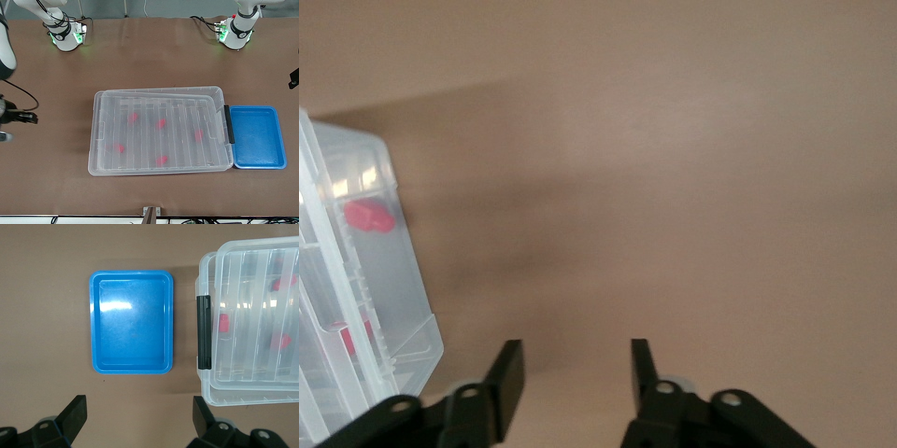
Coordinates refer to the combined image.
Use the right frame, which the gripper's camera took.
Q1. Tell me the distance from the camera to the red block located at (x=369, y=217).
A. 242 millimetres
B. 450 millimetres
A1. B

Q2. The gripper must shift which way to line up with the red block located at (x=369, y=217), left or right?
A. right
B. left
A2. B

